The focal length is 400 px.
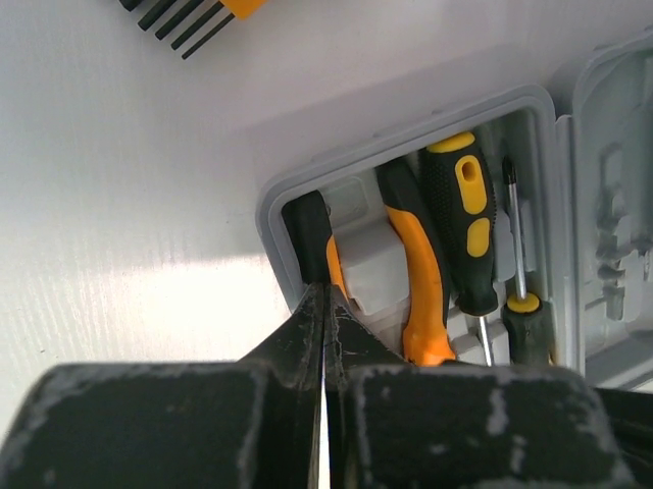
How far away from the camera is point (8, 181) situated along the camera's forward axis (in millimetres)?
128

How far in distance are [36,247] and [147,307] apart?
0.143 ft

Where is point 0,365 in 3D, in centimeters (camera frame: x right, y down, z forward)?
(-12.6, 4.6, 15.0)

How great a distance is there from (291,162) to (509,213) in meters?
0.094

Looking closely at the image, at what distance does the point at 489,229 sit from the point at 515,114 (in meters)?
0.045

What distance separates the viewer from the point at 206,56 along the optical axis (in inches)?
5.12

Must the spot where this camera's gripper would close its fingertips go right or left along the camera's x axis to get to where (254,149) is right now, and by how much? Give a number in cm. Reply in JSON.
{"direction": "left", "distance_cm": 2.5}

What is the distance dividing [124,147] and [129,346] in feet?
0.267

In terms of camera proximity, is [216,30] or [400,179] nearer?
[216,30]

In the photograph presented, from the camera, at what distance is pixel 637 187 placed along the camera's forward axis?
0.190 m

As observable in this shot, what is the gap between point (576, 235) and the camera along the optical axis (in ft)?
0.586

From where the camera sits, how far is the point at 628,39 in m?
0.169

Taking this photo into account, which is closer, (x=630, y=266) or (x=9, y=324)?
(x=9, y=324)

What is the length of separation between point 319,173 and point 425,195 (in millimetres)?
43

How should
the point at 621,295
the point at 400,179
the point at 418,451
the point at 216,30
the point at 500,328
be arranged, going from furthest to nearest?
the point at 621,295 → the point at 500,328 → the point at 400,179 → the point at 216,30 → the point at 418,451

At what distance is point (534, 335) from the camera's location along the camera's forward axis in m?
0.192

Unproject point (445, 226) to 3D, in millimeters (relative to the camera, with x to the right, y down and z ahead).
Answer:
(45, -7, 153)

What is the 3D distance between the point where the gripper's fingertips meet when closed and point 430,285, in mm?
45

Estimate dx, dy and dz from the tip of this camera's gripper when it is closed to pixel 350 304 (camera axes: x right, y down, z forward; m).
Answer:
(0.011, 0.005, 0.013)

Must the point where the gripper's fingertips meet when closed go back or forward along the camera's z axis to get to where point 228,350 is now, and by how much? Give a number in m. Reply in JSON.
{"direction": "forward", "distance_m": 0.026}

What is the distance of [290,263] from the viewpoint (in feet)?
0.469

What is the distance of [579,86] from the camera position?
0.155 meters

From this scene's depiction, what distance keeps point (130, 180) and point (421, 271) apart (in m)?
0.114

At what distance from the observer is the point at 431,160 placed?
0.145 metres

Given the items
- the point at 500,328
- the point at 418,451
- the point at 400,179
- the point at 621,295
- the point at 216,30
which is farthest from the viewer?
the point at 621,295

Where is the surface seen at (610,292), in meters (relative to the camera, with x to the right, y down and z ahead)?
(0.152, 0.026, 0.212)

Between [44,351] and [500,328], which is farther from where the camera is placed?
[500,328]
